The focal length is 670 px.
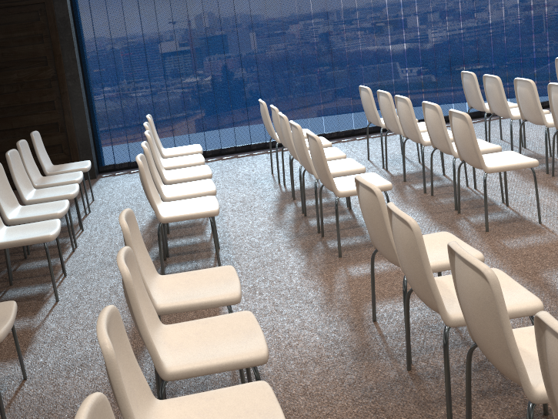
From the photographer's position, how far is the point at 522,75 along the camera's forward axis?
9.49m

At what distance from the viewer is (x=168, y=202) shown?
517 centimetres

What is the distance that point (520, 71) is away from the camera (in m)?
9.51

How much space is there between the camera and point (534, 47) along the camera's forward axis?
31.5 ft

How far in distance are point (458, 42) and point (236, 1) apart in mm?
3117

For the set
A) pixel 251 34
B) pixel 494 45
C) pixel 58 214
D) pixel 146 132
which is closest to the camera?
pixel 58 214

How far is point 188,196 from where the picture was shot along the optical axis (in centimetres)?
535

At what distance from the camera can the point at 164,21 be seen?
8487mm

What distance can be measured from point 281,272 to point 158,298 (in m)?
1.57

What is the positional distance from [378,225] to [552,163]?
3.60 metres

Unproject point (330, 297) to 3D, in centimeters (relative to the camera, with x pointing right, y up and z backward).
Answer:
(32, -55, -434)

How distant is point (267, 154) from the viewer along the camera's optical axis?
8.91 m

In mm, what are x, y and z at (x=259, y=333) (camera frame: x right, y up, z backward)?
(-84, -521, -2924)

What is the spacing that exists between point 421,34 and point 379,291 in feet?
18.7

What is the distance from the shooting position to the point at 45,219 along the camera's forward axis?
17.1ft

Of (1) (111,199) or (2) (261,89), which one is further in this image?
(2) (261,89)

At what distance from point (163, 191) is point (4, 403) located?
2395mm

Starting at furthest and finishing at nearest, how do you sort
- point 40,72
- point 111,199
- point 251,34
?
point 251,34 → point 40,72 → point 111,199

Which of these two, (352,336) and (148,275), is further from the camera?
(352,336)

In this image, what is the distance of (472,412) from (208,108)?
6474mm

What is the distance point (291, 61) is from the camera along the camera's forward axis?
890 cm

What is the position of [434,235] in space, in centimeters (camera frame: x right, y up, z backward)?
(86, -14, -382)

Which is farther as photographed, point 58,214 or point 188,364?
point 58,214
